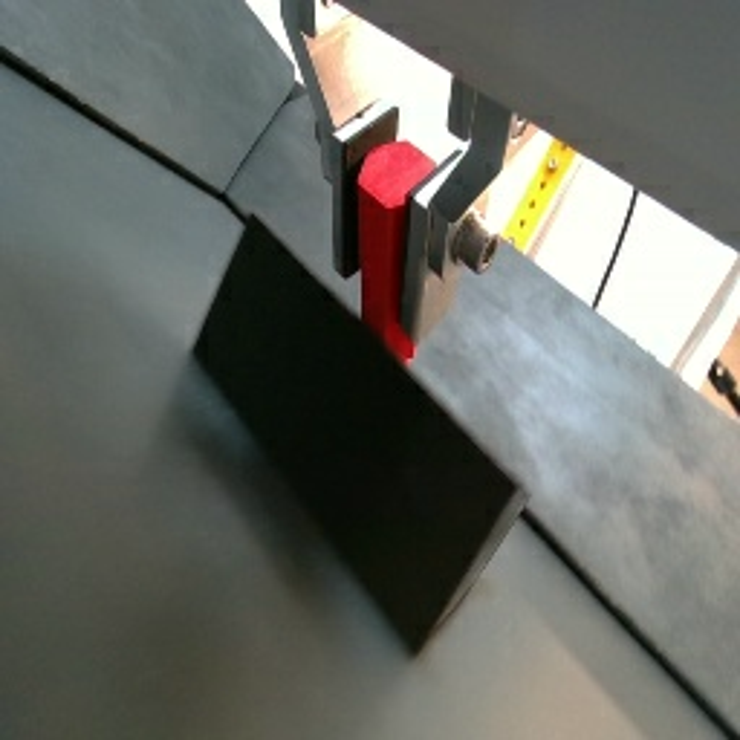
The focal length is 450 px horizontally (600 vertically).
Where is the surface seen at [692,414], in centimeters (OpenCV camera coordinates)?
(28.4, 2.7, 38.4)

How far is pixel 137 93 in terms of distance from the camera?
1.307 feet

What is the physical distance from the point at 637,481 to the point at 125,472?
36.6 centimetres

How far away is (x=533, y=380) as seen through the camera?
39.3cm

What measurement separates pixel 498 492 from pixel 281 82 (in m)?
0.589

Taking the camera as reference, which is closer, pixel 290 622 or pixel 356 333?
pixel 290 622

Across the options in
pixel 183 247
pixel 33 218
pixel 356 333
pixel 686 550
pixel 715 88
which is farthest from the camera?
pixel 686 550

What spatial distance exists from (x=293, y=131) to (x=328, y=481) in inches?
19.44

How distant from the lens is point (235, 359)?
16.8 centimetres

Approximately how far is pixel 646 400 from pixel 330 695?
386mm

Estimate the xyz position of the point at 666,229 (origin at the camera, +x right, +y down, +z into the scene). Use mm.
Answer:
(341, -120, 501)

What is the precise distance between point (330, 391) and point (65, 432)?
0.241 feet

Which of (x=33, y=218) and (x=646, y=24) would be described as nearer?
(x=646, y=24)

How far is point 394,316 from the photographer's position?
5.55 inches

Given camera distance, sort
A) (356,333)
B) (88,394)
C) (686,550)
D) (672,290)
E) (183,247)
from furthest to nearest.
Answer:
(672,290) → (686,550) → (183,247) → (356,333) → (88,394)

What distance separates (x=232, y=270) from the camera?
0.171 metres

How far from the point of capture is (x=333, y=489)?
0.475ft

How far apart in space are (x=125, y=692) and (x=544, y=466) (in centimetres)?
33.3

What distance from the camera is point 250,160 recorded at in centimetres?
53.0

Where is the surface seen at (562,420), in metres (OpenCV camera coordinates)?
(0.166, 0.029, 0.373)

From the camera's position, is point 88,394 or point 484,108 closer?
point 484,108

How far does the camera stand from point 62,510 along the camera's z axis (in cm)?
8.9

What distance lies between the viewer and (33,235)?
0.534 ft
